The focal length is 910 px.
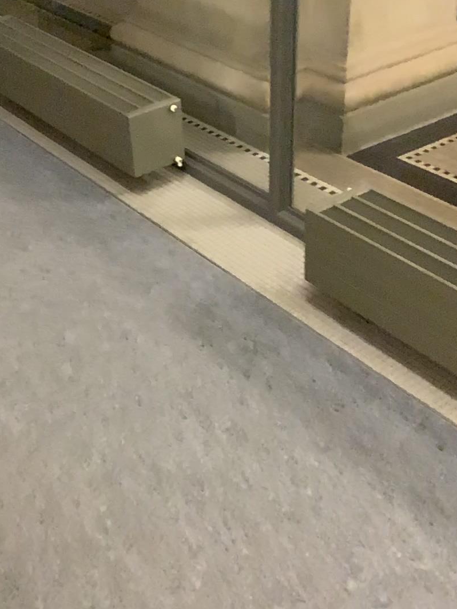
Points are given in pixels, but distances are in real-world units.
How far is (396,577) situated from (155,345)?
33.8 inches

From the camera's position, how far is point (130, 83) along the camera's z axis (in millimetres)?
2948

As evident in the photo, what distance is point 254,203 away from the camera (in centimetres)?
287

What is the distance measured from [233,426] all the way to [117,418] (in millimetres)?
262

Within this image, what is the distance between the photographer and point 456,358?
2.01 metres

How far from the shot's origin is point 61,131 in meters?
3.21

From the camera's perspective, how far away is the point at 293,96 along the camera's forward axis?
3.13 m

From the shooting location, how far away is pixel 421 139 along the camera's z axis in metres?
3.25

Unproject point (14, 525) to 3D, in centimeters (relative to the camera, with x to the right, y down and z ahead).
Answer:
(-42, 44, 178)

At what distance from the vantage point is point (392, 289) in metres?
2.06

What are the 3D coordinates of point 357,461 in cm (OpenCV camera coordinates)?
(27, 32, 191)

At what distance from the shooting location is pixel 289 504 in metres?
1.82

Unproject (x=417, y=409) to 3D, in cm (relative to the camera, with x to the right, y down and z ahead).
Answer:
(42, 23, 204)

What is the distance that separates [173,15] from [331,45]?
708mm

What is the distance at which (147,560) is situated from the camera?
5.60 ft
